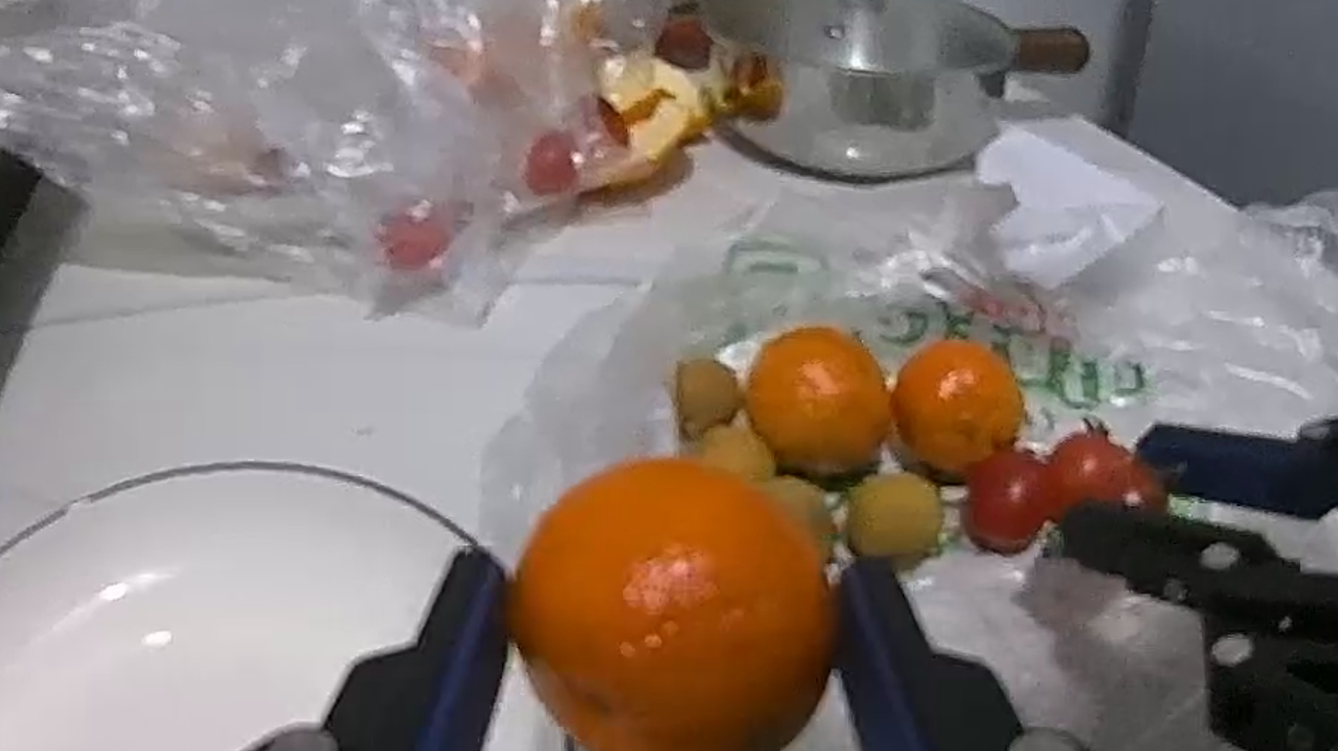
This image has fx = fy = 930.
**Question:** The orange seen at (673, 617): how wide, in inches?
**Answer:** 1.7

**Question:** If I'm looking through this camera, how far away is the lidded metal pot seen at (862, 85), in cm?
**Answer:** 41.3

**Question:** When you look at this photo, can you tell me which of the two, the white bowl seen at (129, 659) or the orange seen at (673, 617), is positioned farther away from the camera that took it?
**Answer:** white bowl

